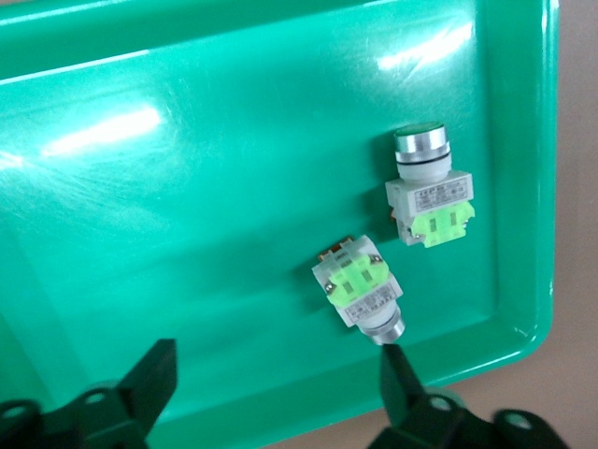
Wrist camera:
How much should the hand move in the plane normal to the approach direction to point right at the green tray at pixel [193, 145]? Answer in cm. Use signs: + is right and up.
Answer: -4.6, 10.3
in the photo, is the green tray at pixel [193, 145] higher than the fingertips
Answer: yes
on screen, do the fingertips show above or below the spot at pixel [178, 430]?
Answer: above
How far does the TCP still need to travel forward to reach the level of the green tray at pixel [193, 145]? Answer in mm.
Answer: 32
